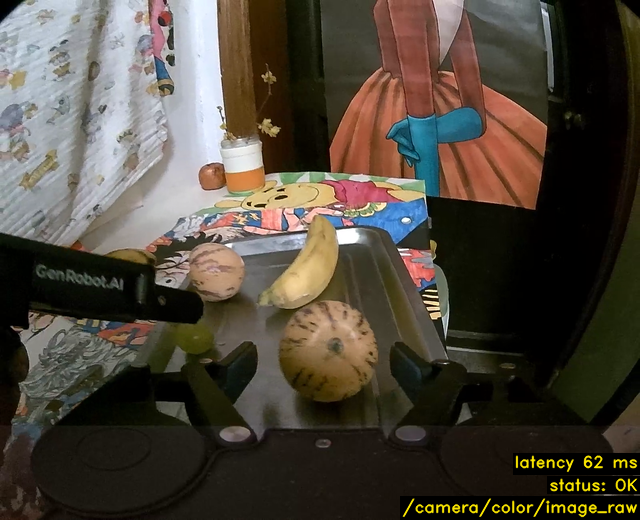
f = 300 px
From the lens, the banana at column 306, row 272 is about 9.2 inches away.
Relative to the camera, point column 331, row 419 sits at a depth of 5.9 inches.
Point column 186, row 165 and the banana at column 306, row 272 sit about 20.5 inches from each other.
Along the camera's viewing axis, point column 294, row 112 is 29.4 inches out.
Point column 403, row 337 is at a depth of 7.7 inches.
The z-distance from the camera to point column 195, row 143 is 23.6 inches.
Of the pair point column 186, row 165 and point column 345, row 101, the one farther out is point column 345, row 101.
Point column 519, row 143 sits 23.7 inches from the camera.
